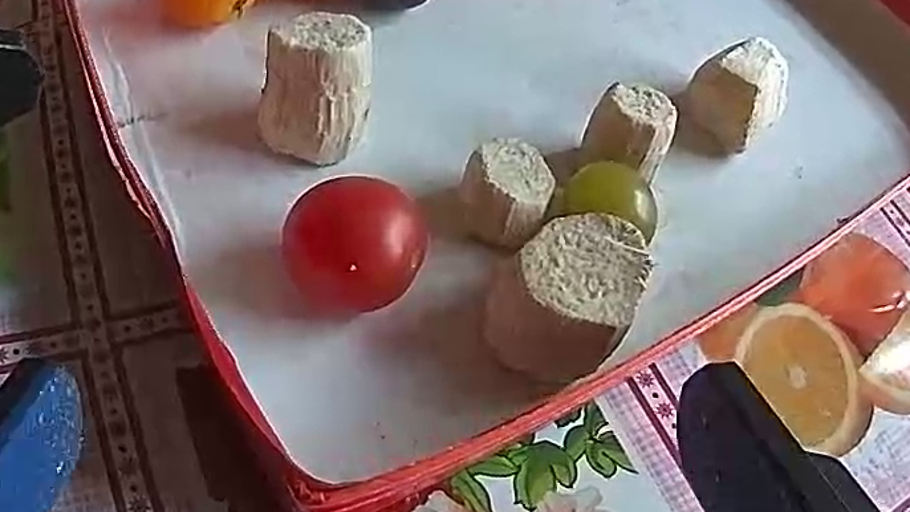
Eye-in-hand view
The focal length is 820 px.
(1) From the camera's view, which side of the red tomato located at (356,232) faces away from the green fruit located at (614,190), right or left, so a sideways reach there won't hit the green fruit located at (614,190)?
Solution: left
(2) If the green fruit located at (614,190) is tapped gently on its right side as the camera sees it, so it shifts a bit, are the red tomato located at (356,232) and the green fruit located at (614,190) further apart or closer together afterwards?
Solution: closer together
